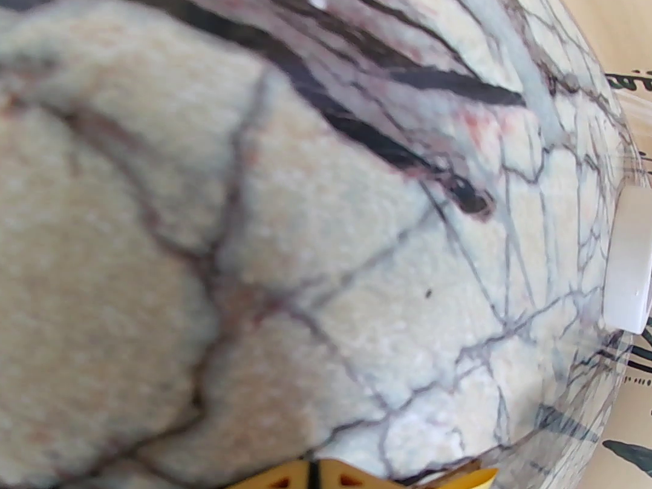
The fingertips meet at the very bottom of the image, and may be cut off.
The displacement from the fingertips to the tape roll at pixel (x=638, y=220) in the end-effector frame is 0.242 metres right, 0.021 metres up and 0.133 metres forward.
